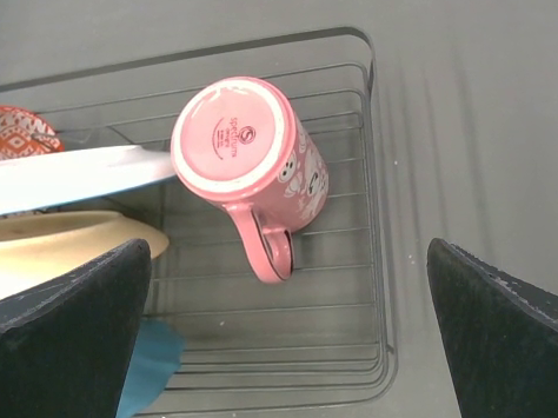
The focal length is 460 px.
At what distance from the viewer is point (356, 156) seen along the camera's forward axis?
414 millimetres

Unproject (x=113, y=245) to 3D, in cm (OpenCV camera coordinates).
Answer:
(-11.2, 2.4, 31.8)

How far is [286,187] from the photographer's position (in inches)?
11.92

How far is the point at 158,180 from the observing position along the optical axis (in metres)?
0.316

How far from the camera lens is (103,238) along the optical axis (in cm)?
31.7

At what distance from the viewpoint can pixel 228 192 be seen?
0.935ft

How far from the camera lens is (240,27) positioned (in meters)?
0.491

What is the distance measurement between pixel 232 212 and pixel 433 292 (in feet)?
0.574

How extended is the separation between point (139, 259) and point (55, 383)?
0.166ft

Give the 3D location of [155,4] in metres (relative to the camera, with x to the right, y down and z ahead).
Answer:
(-0.144, -0.240, 0.533)

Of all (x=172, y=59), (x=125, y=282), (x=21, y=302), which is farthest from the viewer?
(x=172, y=59)

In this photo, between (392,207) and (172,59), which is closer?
(392,207)

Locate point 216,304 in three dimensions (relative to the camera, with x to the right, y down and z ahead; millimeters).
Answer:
(-54, 83, 410)

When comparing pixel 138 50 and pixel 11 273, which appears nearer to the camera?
pixel 11 273

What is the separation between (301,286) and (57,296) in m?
0.307

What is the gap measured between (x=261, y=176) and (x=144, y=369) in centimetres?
14.2

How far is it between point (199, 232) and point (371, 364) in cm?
19.0

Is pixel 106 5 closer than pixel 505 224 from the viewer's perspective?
No

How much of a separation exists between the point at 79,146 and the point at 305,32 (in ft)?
0.884

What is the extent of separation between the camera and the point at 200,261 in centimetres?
42.5

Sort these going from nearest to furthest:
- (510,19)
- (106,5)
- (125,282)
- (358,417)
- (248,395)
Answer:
(125,282), (358,417), (248,395), (510,19), (106,5)

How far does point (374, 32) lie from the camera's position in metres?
0.445

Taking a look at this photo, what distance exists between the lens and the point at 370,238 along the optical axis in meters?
0.387
